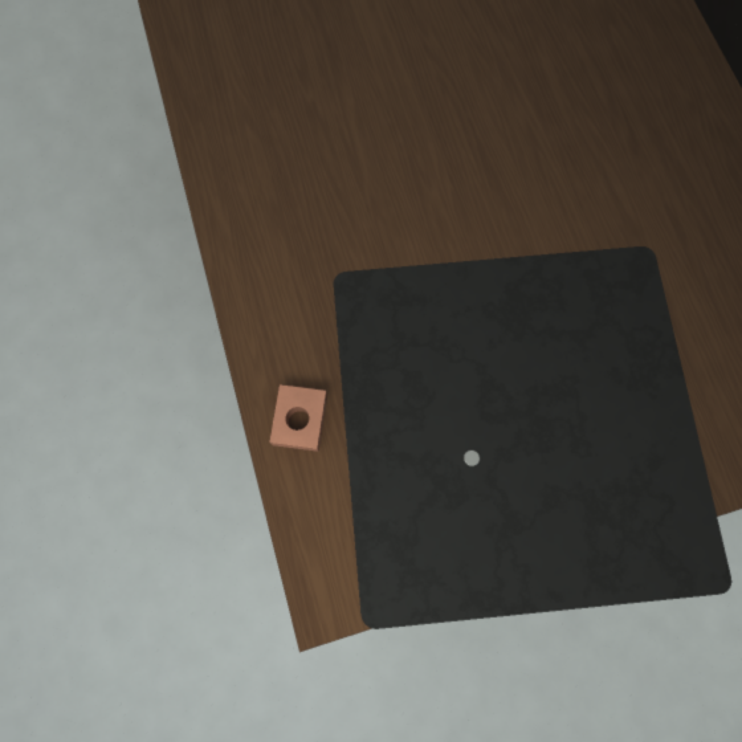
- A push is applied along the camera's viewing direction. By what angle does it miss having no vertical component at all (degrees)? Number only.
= 75
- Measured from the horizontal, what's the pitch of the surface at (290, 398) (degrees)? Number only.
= 0
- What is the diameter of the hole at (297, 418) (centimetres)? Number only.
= 2.9
